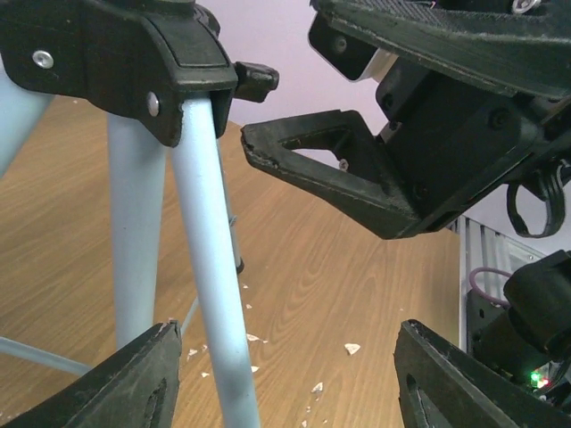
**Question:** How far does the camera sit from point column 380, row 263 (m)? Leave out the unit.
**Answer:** 0.493

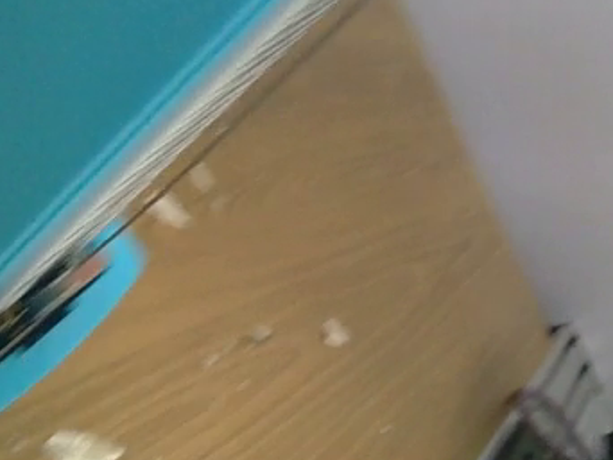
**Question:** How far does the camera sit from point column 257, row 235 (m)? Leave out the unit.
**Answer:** 0.353

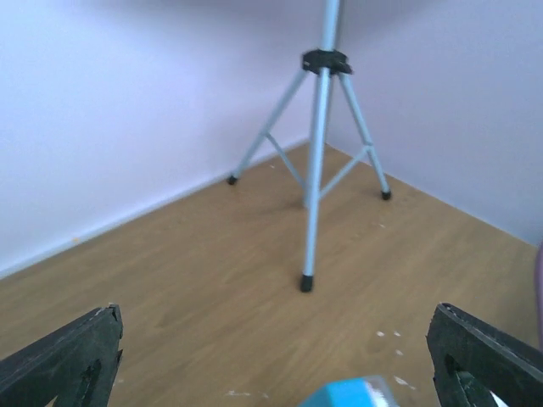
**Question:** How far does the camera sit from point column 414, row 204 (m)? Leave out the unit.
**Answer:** 0.664

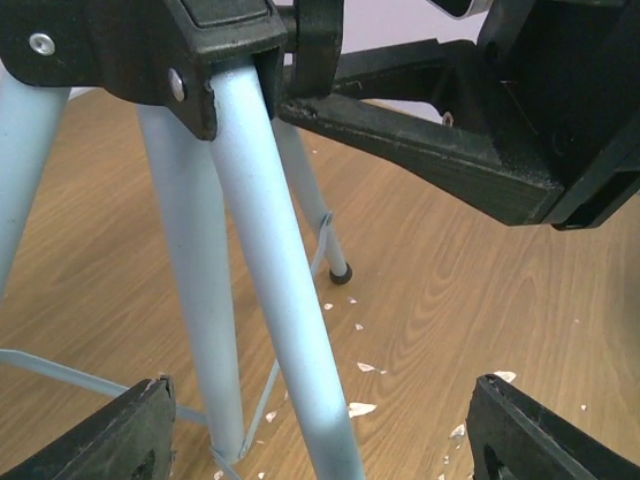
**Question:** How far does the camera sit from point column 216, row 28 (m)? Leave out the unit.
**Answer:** 0.076

